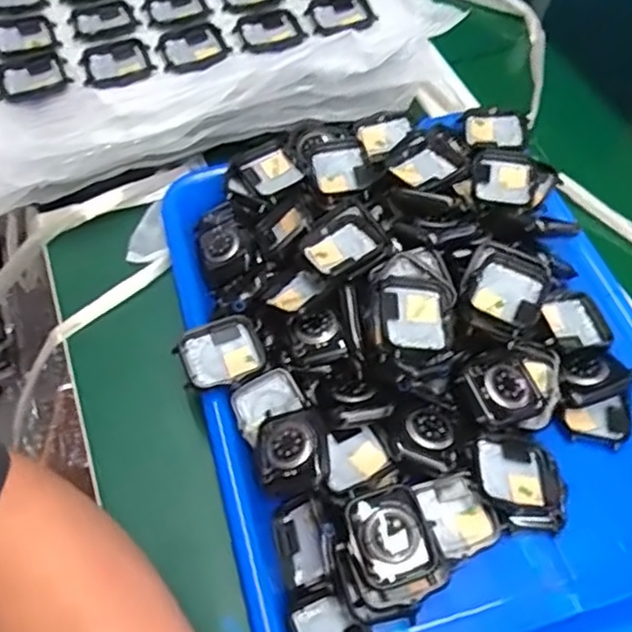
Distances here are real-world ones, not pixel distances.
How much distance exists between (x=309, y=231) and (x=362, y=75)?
13.7 cm

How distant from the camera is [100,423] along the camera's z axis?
1.320 feet

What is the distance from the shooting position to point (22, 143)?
39.9 cm

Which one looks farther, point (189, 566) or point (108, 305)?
point (108, 305)

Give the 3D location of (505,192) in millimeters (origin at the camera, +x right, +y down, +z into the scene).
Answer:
(120, -78, 415)

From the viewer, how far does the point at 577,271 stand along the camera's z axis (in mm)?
398

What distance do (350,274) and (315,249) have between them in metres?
0.028

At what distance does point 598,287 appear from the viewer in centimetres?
39.2

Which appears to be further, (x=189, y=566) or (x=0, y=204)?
(x=0, y=204)

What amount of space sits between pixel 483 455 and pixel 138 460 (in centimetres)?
20.1

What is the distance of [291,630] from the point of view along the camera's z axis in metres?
0.307

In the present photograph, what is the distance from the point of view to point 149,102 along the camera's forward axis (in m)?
0.413

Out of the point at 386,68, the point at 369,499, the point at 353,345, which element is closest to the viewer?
the point at 369,499

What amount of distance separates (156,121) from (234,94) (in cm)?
5.4

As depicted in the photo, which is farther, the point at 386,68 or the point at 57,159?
the point at 386,68

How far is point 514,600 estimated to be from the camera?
1.083 feet

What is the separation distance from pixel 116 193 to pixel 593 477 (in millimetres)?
337

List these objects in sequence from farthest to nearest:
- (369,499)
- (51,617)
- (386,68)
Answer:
(386,68)
(369,499)
(51,617)

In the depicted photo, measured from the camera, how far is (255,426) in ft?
1.165

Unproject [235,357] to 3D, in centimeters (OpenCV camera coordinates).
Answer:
(-4.5, 2.3, 36.4)

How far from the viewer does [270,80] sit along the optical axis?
418 millimetres

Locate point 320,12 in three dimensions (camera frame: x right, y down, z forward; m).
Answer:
(0.003, -0.224, 0.471)

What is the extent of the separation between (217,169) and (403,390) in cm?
19.8
